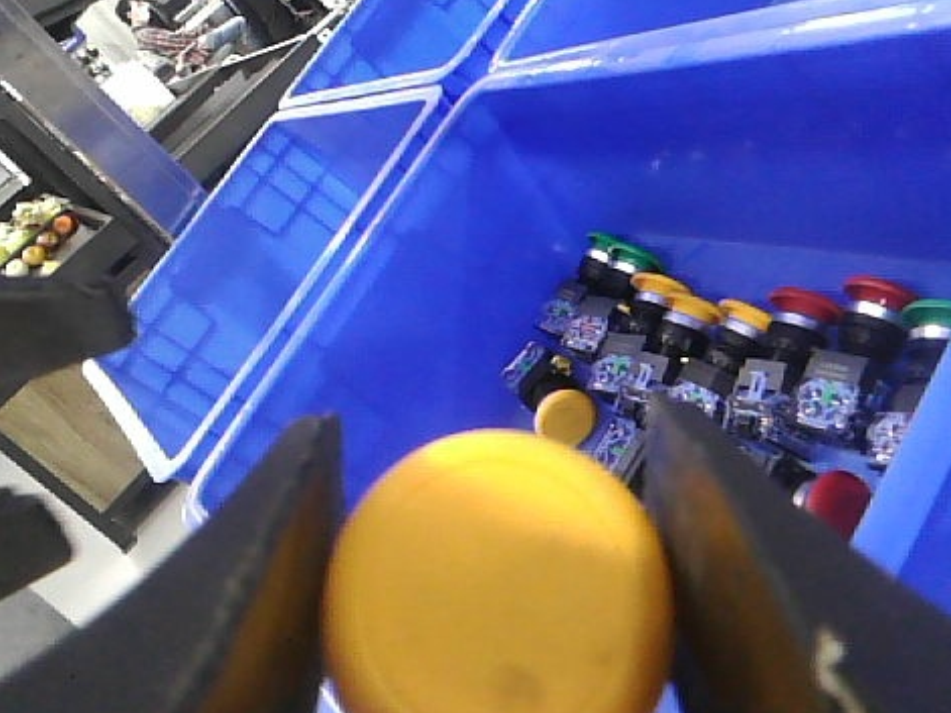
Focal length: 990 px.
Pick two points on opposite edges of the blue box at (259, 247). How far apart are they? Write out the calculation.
True span ≈ 31.7 cm
Edge pixels: (129, 434), (363, 100)
Span in the image = √((363 − 129)² + (434 − 100)²) = 408 px
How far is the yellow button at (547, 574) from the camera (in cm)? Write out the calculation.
True span ≈ 3.4 cm
Edge pixels: (330, 574), (667, 574)
Span in the image = 667 − 330 = 337 px
Distance from the camera = focal length × true span ÷ span in the image = 990 × 3.4 ÷ 337 = 10.0 cm
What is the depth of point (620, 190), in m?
0.642
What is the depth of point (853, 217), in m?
0.499
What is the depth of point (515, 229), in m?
0.666
